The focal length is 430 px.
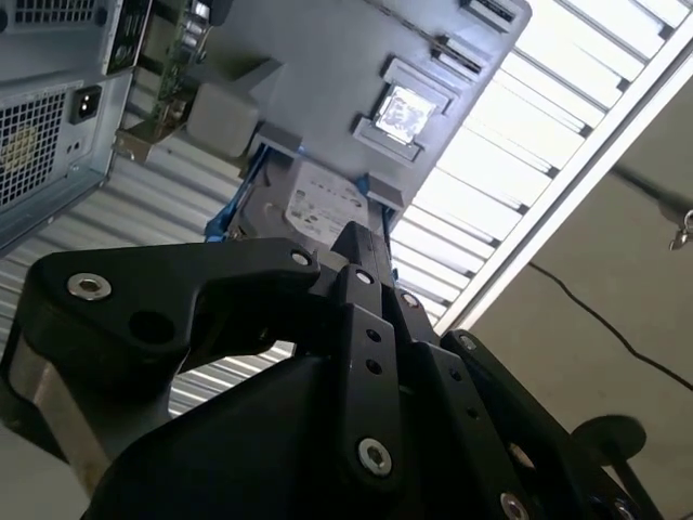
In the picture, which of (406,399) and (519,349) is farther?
(519,349)

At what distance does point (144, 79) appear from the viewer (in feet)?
1.079

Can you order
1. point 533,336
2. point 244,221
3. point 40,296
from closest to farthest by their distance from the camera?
1. point 40,296
2. point 244,221
3. point 533,336

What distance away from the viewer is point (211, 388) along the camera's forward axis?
50.3cm

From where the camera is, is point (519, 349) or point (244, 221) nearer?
point (244, 221)

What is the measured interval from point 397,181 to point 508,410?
0.282m

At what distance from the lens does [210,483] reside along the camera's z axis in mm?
55

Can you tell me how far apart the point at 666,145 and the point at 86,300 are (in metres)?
1.384

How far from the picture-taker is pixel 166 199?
1.251 feet

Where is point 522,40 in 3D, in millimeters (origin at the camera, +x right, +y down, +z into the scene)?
(130, -160, 311)

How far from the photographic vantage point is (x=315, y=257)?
0.116 m

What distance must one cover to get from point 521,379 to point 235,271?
5.646ft

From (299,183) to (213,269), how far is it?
8.73 inches

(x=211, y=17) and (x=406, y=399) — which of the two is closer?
(x=406, y=399)

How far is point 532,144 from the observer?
0.352m

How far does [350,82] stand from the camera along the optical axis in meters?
0.320

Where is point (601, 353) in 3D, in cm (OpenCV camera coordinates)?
(92.7, 34.3, 153.9)

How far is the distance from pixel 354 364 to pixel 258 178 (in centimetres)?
22.2

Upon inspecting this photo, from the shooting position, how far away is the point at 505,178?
0.367m

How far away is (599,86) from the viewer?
0.327m

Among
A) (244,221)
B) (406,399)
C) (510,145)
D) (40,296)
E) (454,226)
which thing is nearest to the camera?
(40,296)

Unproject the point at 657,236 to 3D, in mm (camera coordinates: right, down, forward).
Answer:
(938, -68, 1274)

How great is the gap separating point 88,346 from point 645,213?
1.492m
